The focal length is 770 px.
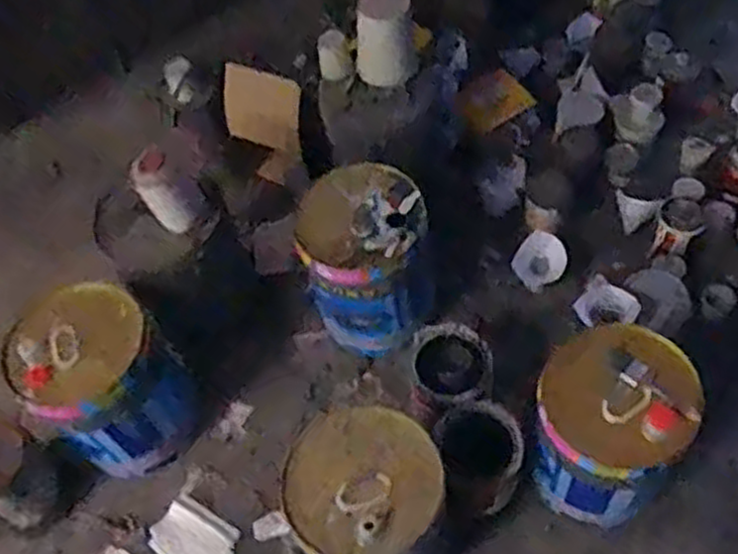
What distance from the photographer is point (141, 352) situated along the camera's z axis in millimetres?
1494

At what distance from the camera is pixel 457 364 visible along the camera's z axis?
1521 millimetres

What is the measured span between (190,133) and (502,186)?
30.94 inches

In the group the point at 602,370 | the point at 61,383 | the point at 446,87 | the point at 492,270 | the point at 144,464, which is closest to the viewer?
the point at 602,370

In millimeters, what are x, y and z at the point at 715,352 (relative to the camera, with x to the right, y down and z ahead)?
(776, 169, 1688)

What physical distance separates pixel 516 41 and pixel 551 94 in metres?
0.20

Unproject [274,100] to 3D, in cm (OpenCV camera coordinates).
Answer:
(-22.1, -41.5, 187.2)

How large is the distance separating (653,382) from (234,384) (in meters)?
0.88

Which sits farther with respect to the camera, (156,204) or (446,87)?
(446,87)

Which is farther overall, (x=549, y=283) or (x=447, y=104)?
(x=447, y=104)

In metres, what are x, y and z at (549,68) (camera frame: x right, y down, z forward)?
(0.487, -0.558, 2.093)

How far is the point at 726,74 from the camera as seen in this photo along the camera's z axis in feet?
7.67

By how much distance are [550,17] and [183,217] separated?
1.21 metres

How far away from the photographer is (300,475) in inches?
48.69

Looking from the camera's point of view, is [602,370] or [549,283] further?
[549,283]

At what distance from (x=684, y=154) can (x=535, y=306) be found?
0.60 metres

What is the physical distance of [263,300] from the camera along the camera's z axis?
1778mm

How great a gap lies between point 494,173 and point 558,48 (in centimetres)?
44.7

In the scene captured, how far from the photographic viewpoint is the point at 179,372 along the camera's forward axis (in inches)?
62.02

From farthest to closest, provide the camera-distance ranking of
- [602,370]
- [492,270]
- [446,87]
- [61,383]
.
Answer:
[446,87] → [492,270] → [61,383] → [602,370]

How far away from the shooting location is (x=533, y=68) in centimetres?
209.3

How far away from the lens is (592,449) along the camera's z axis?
1200mm

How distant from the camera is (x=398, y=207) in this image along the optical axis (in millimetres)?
1534
